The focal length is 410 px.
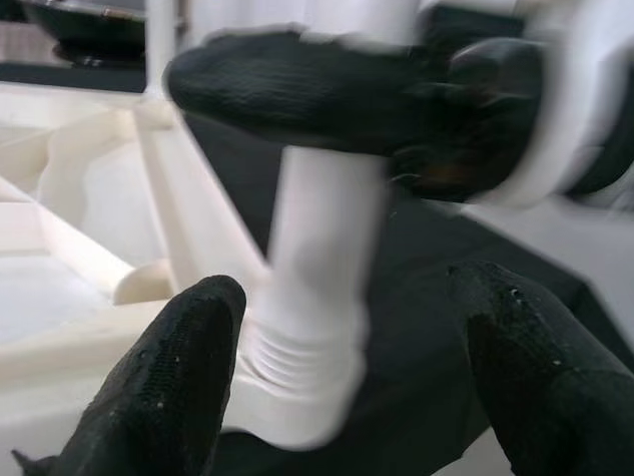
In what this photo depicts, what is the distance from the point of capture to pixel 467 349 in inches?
3.33

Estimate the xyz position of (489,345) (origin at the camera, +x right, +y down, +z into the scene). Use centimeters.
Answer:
(3.2, 2.0, 7.5)

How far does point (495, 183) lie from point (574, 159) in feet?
0.066

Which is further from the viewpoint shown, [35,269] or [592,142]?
[35,269]

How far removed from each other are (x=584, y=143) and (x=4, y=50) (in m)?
1.337

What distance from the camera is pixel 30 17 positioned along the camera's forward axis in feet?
3.009

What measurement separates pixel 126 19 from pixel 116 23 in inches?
0.95

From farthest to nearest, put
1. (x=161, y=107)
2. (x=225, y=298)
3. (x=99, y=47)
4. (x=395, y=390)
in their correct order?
(x=99, y=47), (x=161, y=107), (x=395, y=390), (x=225, y=298)

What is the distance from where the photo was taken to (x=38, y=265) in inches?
9.68

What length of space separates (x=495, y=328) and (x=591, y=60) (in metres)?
0.074

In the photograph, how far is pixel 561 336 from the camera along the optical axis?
65mm

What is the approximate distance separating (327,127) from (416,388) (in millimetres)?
200

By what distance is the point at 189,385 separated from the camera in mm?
67

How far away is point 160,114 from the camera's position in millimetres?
516

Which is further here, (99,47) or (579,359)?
(99,47)

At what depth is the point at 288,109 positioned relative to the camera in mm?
94

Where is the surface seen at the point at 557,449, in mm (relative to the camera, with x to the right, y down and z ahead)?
(36, 32, 60)

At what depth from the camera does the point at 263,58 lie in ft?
0.308

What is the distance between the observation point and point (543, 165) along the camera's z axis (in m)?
0.105

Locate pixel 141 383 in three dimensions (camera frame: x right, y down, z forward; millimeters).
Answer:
(-26, 22, 62)

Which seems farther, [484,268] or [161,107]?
[161,107]

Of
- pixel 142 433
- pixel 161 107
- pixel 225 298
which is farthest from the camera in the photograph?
pixel 161 107

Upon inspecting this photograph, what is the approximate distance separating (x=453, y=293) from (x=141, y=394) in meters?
0.069
